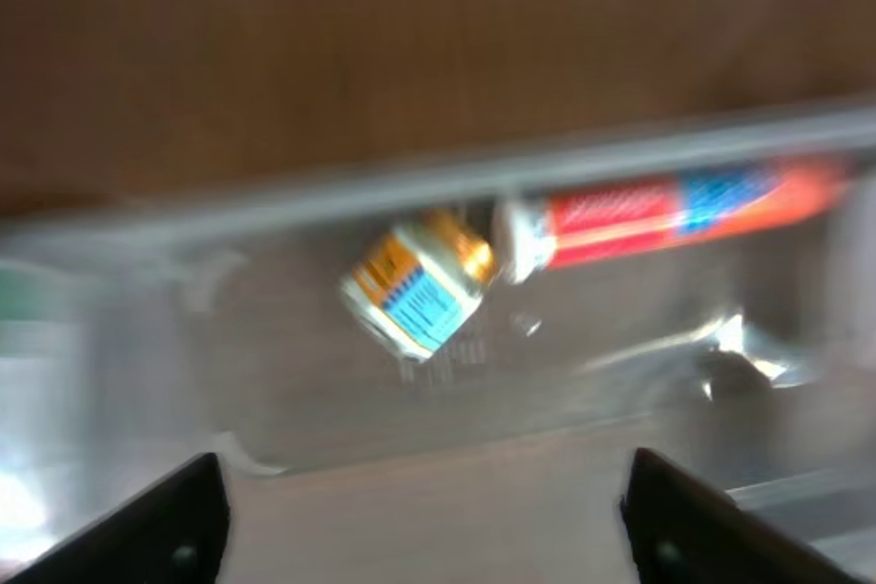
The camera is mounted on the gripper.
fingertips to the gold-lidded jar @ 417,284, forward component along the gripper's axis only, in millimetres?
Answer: Approximately 122 millimetres.
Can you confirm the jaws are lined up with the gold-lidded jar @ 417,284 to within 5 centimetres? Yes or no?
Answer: Yes.
